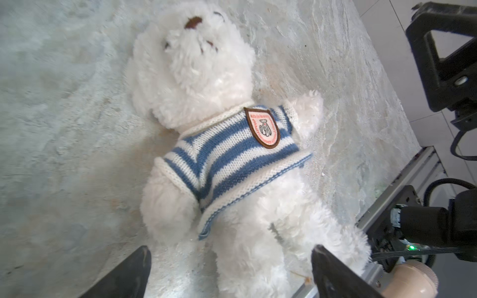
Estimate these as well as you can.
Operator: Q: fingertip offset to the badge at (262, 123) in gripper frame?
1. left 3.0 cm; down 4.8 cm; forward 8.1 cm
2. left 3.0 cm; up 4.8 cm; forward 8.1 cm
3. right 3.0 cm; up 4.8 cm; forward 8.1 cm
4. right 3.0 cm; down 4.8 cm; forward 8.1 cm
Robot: 3
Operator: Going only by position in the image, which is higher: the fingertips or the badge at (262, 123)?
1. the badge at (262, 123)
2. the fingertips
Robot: 1
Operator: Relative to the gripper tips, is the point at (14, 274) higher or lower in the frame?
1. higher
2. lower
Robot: 2
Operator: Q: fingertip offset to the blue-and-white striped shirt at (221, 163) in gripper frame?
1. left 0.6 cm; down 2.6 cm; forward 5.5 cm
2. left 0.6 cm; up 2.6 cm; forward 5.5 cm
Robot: 2
